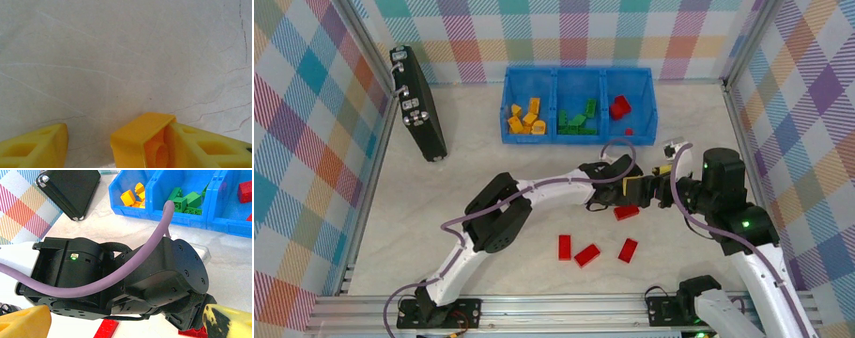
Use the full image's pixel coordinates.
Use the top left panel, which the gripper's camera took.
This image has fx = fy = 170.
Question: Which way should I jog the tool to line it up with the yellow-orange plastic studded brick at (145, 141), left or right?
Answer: Right

